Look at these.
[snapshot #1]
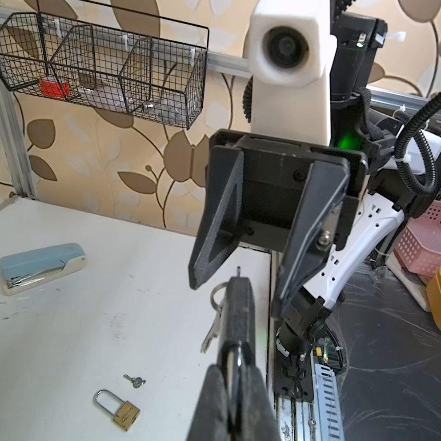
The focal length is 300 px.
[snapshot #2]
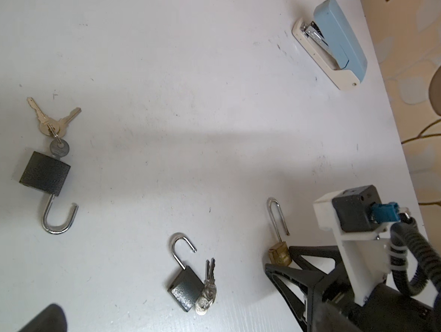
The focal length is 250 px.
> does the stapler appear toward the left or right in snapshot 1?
Left
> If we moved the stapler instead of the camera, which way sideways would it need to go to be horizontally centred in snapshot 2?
Left
